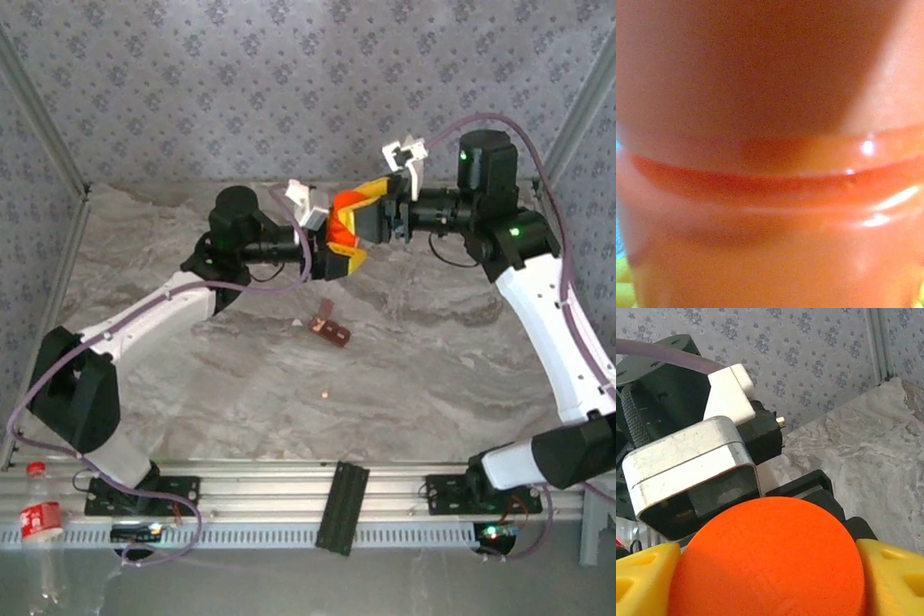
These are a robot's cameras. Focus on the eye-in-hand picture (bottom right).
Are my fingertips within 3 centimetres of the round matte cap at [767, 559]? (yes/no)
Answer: yes
